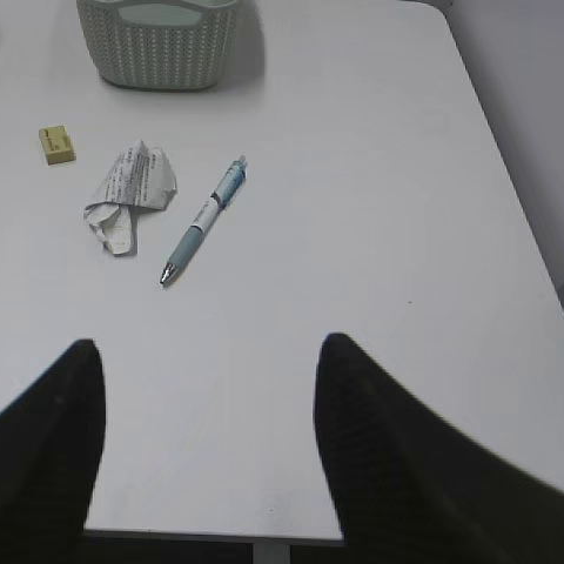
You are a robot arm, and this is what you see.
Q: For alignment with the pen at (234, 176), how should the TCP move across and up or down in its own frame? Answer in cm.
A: right: 2.3 cm, down: 5.8 cm
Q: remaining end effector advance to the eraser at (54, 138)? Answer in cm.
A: 37.7 cm
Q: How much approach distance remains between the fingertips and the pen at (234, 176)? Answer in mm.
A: 352 mm
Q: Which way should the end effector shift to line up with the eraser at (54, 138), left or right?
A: left
